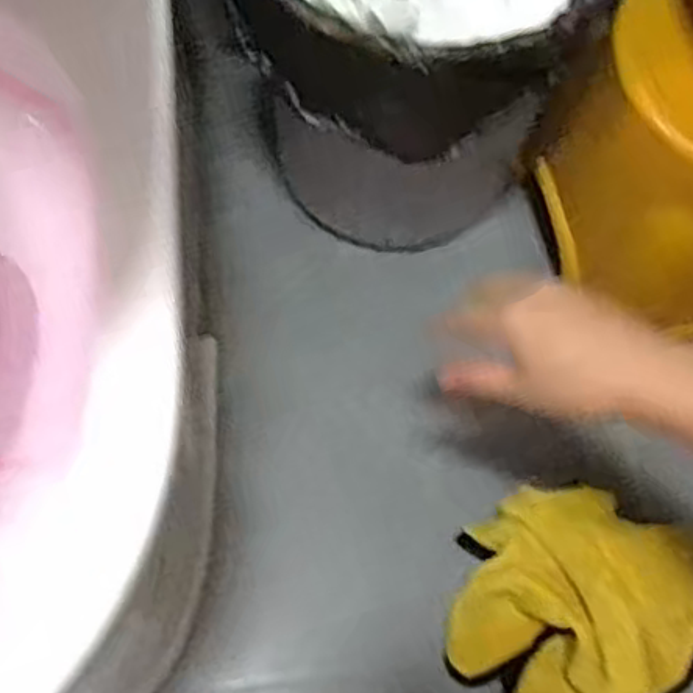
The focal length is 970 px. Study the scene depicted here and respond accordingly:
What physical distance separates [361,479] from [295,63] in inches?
13.01

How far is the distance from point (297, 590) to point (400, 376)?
191 mm

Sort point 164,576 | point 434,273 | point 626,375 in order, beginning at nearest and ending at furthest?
1. point 626,375
2. point 164,576
3. point 434,273

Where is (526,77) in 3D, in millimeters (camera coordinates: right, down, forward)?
(116, -175, 634)

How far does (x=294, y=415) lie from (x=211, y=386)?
74mm

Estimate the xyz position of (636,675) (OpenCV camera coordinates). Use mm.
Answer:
(189, 215, 676)

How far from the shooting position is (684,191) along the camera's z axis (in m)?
0.689

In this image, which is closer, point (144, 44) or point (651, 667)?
point (144, 44)

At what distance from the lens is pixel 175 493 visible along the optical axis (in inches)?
30.60

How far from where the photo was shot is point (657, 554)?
713 mm

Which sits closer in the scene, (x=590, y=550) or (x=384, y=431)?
(x=590, y=550)

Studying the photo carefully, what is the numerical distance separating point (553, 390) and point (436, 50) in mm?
220

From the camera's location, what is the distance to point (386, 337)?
83.0 cm

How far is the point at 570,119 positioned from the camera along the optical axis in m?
0.777

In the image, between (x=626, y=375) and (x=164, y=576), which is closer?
(x=626, y=375)

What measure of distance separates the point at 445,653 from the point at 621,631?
0.432 feet

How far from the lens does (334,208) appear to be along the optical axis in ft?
2.824

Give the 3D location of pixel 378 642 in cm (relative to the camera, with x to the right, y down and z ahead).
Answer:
(2.3, 22.2, 75.1)

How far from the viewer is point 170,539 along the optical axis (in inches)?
30.17

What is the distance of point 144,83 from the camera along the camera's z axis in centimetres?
44.7

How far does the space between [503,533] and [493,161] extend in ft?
1.071

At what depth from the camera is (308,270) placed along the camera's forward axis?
0.836 m

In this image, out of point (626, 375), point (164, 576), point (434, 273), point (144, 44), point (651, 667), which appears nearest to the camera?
point (144, 44)
